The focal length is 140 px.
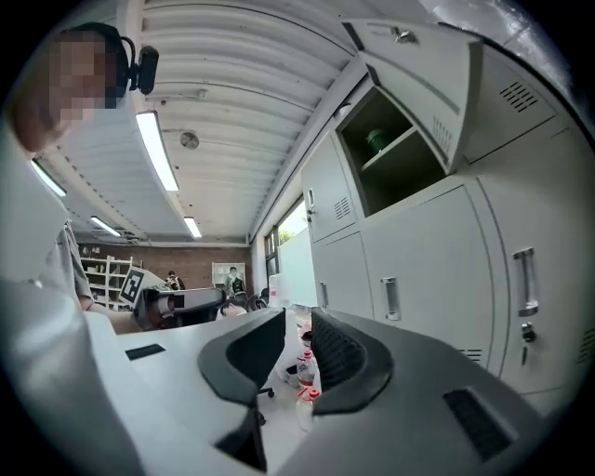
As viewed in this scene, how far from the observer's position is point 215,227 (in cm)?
386.5

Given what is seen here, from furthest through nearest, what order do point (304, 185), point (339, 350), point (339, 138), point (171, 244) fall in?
1. point (171, 244)
2. point (304, 185)
3. point (339, 138)
4. point (339, 350)

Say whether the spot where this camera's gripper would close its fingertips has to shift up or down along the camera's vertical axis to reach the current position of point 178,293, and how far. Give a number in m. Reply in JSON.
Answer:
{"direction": "down", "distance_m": 0.029}

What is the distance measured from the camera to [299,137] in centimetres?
151.0

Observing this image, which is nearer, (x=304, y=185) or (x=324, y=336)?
(x=324, y=336)

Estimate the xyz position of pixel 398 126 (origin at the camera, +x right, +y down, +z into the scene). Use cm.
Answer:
(43.2, -48.9, 43.5)

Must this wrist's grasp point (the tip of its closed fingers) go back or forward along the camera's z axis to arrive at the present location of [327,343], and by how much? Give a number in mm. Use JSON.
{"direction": "back", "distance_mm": 23}

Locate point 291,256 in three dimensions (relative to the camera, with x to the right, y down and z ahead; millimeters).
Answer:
(-143, 329, 2741)

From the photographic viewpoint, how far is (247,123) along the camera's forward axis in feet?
4.20

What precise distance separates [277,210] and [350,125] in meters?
2.40

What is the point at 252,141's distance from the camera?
1543 mm

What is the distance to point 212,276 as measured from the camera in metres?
4.18

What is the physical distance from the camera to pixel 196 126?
1140 mm

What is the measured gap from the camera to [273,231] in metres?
3.70

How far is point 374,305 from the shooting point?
1.135ft

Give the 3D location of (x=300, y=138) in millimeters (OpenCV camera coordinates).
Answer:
(25, -1237, 1496)

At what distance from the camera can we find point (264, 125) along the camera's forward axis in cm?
135.8

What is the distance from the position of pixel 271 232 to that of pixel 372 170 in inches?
143.52

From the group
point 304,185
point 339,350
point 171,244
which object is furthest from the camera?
point 171,244

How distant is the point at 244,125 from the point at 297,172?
88.6 cm

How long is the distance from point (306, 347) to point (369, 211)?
5.952 ft

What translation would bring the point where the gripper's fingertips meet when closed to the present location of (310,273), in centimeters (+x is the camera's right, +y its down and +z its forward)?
(18.2, 47.9, 202.3)

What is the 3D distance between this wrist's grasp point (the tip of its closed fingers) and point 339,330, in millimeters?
45

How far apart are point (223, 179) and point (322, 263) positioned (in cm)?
234.2

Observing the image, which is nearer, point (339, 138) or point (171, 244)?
point (339, 138)

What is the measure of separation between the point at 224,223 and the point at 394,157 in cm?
415.3
